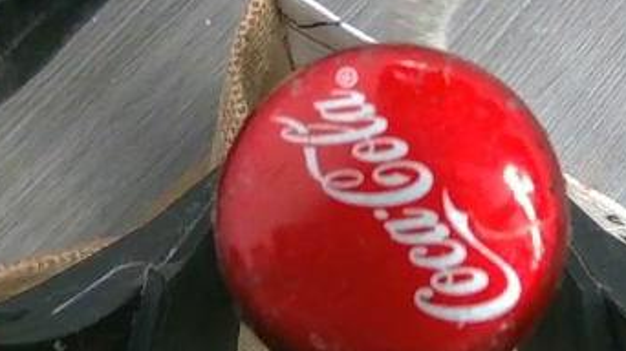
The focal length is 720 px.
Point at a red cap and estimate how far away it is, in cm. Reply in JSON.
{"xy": [392, 207], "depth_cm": 8.6}
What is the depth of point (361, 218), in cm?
8.5
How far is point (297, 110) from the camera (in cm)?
9.4
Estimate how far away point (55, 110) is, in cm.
28.8
